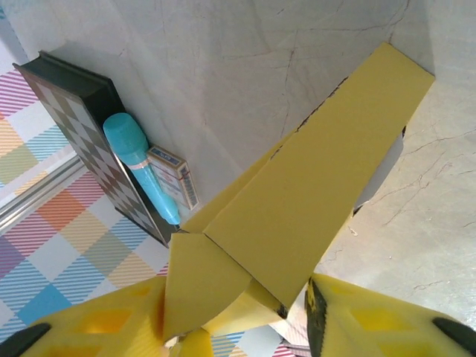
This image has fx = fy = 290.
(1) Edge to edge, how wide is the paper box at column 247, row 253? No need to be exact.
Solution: 4 cm.
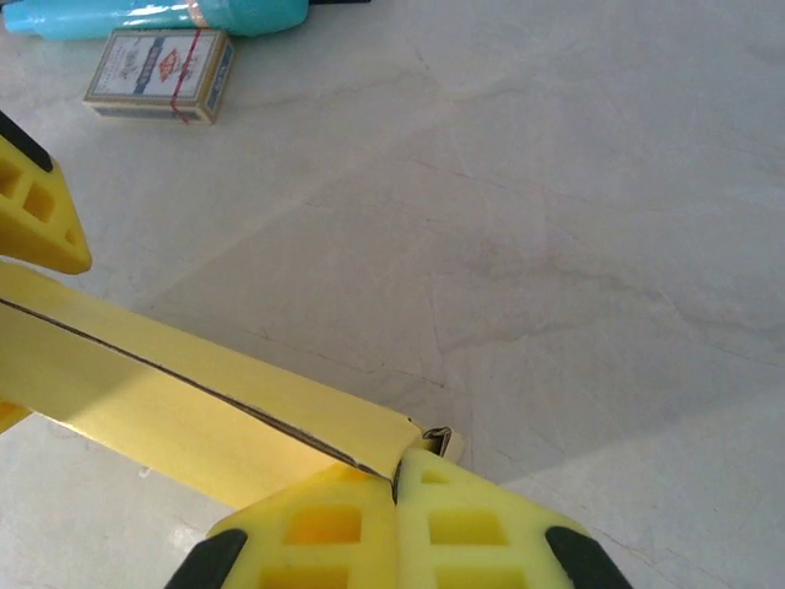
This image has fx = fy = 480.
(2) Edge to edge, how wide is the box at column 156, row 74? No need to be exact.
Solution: 6 cm.
